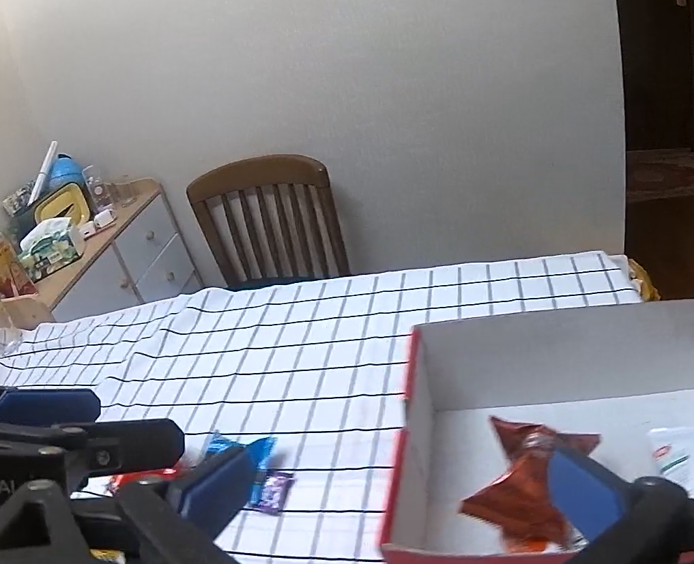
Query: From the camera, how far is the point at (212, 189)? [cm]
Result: The point at (212, 189) sits about 132 cm away.
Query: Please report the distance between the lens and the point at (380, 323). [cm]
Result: 60 cm or so.
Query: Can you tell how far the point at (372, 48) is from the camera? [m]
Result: It's about 1.11 m away.
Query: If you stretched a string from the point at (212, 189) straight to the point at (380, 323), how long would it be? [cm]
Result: Best guess: 87 cm.
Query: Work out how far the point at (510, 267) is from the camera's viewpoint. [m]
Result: The camera is 0.63 m from the point at (510, 267).
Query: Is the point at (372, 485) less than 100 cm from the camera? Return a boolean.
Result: true
